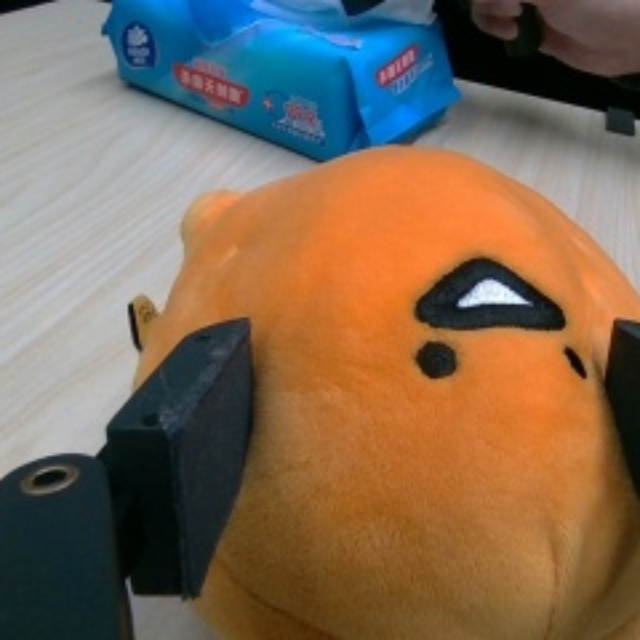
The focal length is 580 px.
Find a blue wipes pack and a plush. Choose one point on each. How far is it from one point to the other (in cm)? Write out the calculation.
Blue wipes pack: pixel (334, 86), depth: about 30.8 cm
Plush: pixel (438, 518), depth: about 7.8 cm
Gap across the image: about 15.5 cm
Depth gap = 30.8 - 7.8 = 23.0 cm
Straight-line distance = sqrt(gap across the image^2 + depth gap^2) = sqrt(15.5^2 + 23.0^2) = 27.7 cm
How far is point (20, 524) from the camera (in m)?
0.055
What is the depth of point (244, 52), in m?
0.326
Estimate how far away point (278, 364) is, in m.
0.090
